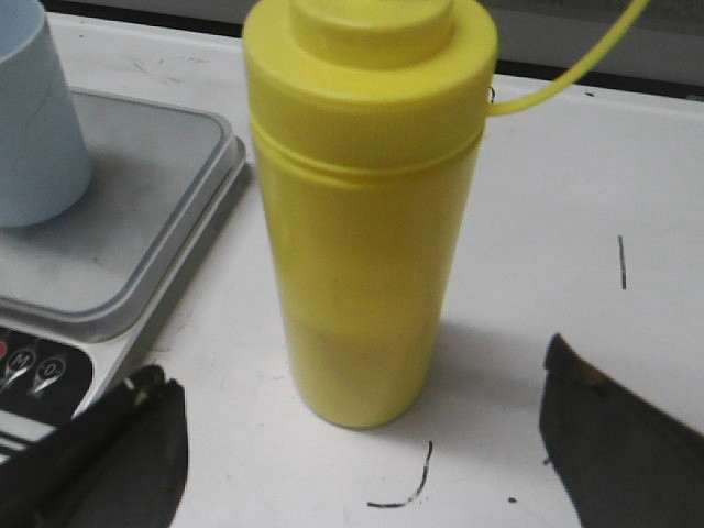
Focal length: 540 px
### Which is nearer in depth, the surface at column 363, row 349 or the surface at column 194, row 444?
The surface at column 363, row 349 is closest.

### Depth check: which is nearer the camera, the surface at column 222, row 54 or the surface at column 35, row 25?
The surface at column 35, row 25, by the look of it.

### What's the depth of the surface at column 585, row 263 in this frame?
29.7 cm or so.

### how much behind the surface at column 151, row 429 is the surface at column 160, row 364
About 15.5 cm further away.

